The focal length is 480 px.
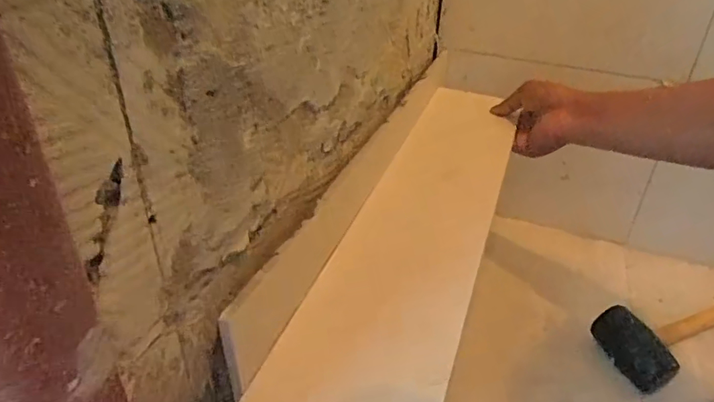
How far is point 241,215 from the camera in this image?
323 millimetres

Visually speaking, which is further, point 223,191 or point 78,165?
point 223,191

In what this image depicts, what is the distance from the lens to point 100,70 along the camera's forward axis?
0.200 m

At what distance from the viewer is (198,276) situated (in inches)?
11.82

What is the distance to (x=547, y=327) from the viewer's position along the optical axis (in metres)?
0.650

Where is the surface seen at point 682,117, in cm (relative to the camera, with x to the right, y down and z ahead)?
(33.0, -8.5, 46.2)

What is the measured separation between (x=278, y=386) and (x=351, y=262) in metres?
0.126

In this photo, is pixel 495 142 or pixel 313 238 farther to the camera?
pixel 495 142

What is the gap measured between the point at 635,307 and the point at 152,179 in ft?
2.290

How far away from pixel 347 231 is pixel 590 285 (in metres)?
0.452

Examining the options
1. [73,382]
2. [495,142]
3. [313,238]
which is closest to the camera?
[73,382]

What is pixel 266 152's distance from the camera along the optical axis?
0.340 m

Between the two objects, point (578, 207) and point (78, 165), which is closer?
point (78, 165)

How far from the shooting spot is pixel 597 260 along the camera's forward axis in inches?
29.82

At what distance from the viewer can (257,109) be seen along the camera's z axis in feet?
1.031

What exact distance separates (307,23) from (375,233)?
202mm

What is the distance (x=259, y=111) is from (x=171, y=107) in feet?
0.260

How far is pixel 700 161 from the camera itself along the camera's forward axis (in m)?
0.458

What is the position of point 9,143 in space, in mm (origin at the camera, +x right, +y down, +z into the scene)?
(-100, -17, 147)

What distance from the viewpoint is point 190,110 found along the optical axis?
0.839 feet

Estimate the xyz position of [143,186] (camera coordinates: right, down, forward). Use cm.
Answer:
(-10.2, -0.7, 24.1)

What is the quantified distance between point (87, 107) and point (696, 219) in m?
0.820

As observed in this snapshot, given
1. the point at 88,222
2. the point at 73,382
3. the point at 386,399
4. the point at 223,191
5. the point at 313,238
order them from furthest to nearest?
the point at 313,238
the point at 386,399
the point at 223,191
the point at 88,222
the point at 73,382
